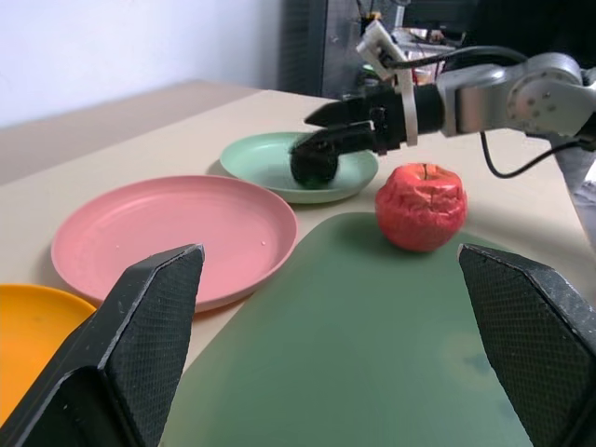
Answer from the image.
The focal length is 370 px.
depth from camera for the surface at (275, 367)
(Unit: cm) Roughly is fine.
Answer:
22 cm
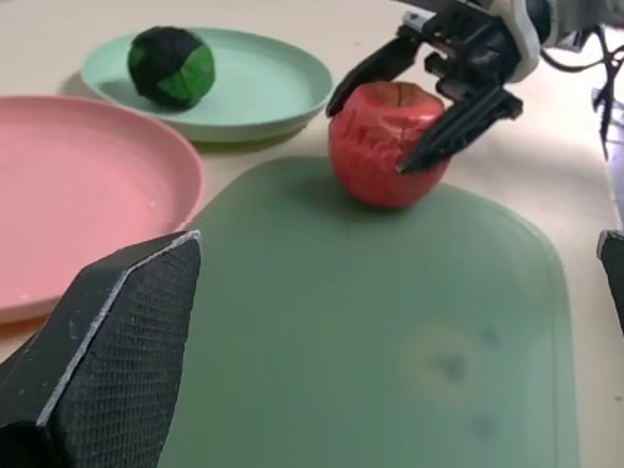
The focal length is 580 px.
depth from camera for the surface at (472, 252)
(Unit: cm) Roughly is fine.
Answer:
33 cm
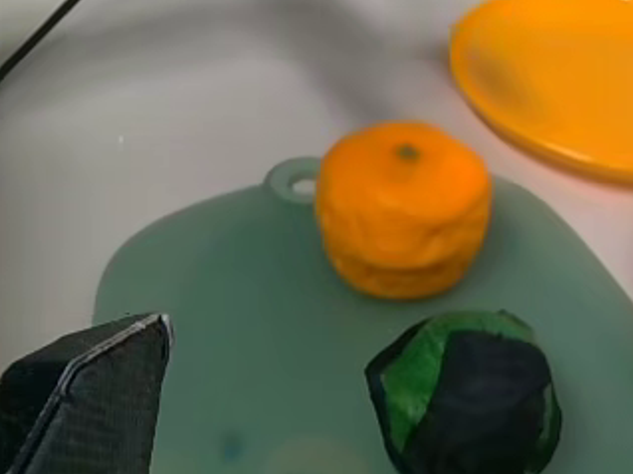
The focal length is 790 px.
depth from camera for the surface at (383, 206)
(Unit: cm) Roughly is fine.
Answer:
28 cm
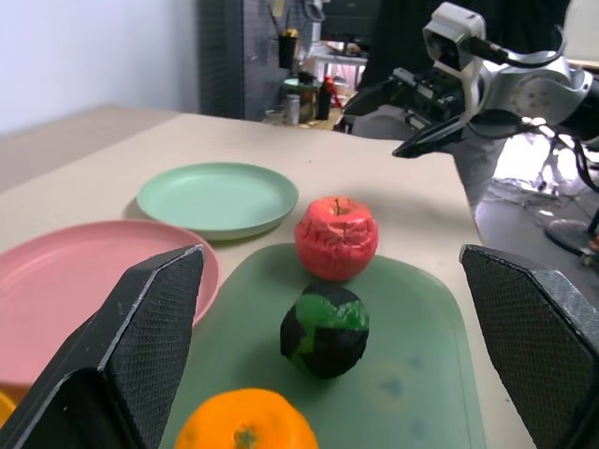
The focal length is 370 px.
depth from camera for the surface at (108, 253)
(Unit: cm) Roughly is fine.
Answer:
35 cm
